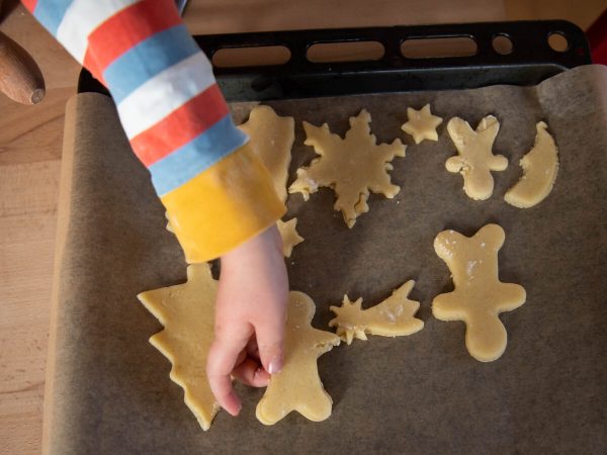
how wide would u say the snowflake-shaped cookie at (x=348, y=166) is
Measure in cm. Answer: 9.3 cm or so.
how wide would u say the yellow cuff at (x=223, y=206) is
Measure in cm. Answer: 7.1 cm or so.
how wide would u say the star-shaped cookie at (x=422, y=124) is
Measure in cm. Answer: 3.4 cm or so.
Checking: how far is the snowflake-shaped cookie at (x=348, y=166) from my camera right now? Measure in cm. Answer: 80.3 cm, roughly.
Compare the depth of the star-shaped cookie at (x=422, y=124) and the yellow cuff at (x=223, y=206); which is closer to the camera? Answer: It looks like the yellow cuff is nearer.
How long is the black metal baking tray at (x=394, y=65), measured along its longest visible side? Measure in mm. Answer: Around 451 mm, longest side.
